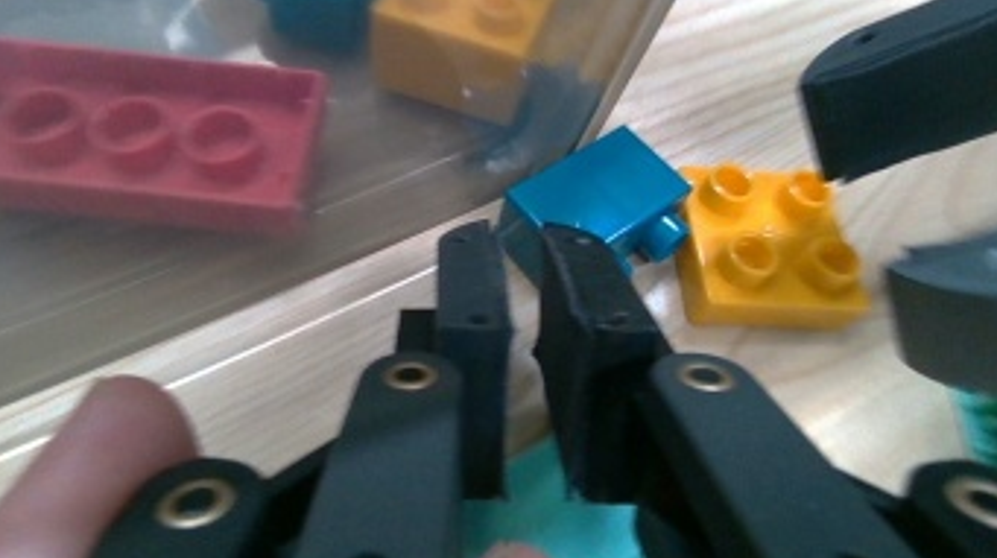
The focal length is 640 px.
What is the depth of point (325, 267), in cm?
12.1
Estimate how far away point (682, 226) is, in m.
0.120
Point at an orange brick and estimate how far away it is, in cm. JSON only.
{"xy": [770, 264], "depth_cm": 11.7}
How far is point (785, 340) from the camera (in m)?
0.123
